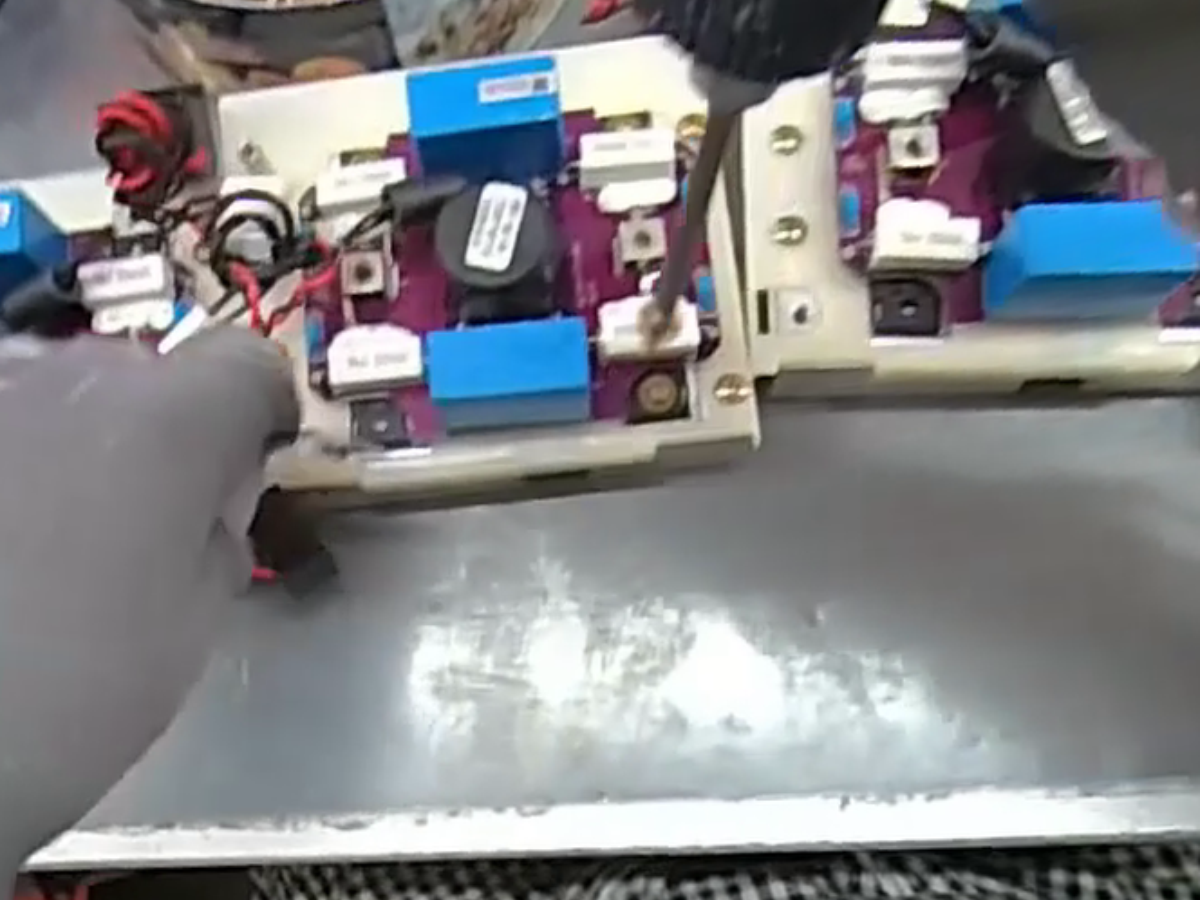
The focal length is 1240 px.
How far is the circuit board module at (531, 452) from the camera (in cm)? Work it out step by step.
Edges: (270, 470), (757, 400)
Actual span ≈ 11.8 cm
Span in the image = √((757 − 270)² + (470 − 400)²) = 492 px
Distance from the camera = focal length × actual span / span in the image = 1240 × 11.8 / 492 = 29.7 cm
